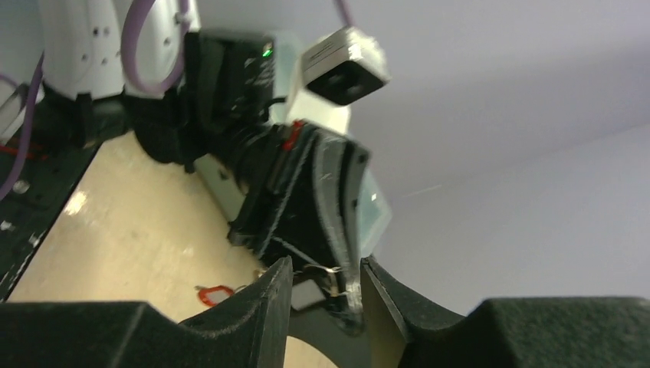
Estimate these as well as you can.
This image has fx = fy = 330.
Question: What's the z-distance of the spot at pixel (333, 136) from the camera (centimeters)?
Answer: 21.5cm

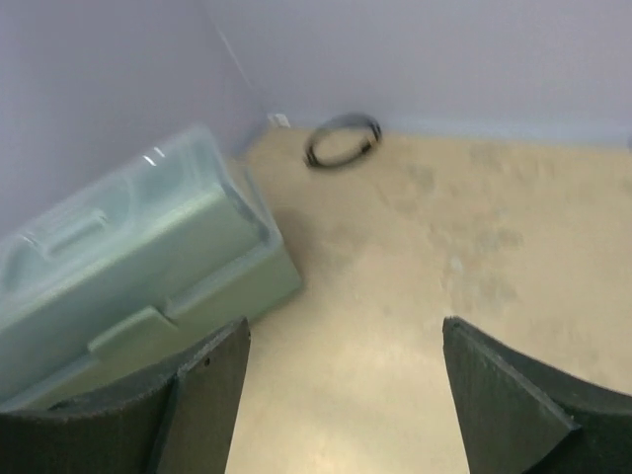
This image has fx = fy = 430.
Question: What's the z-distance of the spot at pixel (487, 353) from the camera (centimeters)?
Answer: 10.1cm

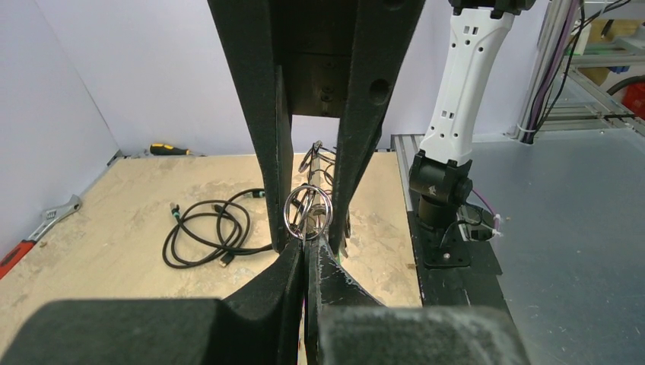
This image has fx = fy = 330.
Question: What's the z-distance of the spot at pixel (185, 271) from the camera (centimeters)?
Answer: 54.0cm

